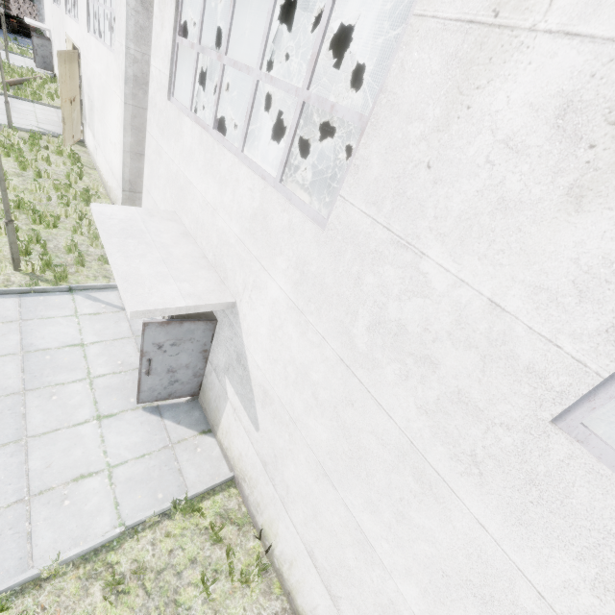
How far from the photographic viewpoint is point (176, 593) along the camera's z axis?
4.26 meters

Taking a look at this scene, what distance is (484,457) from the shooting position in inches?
87.0

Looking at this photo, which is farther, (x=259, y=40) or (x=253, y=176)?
(x=259, y=40)

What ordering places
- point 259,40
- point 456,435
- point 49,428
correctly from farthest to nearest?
point 259,40, point 49,428, point 456,435

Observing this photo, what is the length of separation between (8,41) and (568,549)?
151 feet

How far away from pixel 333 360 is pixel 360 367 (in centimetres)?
37

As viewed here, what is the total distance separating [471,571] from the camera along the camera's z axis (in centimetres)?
237

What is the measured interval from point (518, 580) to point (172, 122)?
321 inches

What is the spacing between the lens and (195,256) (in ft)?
18.1

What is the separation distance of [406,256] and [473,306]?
65 centimetres

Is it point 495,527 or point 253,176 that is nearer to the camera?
point 495,527

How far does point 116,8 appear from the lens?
340 inches

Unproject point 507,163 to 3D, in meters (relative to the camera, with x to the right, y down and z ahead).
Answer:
(1.25, -0.90, 1.92)

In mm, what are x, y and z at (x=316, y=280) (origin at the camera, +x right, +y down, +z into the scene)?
(101, -302, 3393)

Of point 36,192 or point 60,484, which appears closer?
point 60,484

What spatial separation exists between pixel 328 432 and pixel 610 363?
2575mm

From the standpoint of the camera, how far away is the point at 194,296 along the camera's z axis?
4.62 metres

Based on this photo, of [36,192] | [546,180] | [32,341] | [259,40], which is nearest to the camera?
[546,180]

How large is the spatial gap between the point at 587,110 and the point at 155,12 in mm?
8343

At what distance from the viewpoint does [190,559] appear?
459 cm

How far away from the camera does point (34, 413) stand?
17.7ft

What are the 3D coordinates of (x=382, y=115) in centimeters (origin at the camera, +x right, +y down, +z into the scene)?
(63, -160, 256)

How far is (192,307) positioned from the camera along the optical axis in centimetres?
448
